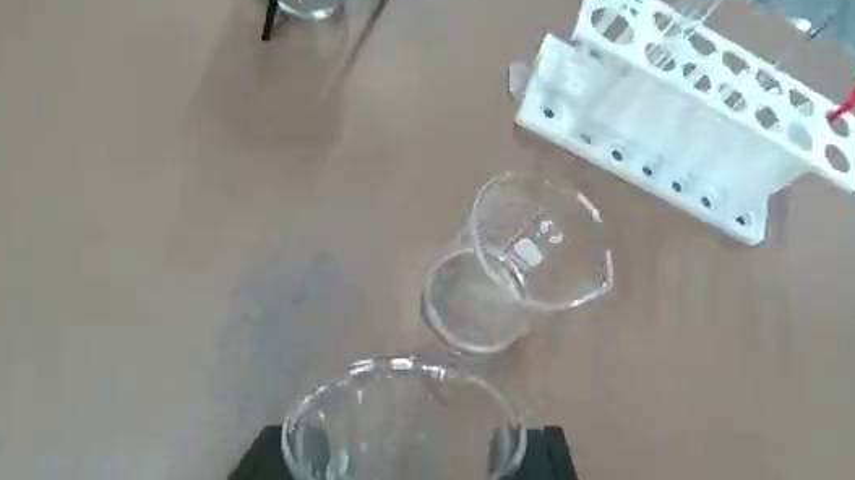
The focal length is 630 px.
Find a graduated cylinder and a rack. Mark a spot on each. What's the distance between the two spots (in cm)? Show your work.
Graduated cylinder: at (519, 268), depth ≈ 41.5 cm
Rack: at (685, 127), depth ≈ 45.6 cm
Difference in the image plane ≈ 16.1 cm
Depth difference = 45.6 - 41.5 = 4.1 cm
Distance = √(difference in the image plane² + depth difference²) = √(16.1² + 4.1²) = 16.6 cm
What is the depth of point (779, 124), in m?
0.414
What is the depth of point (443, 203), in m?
0.421
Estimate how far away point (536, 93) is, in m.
0.481
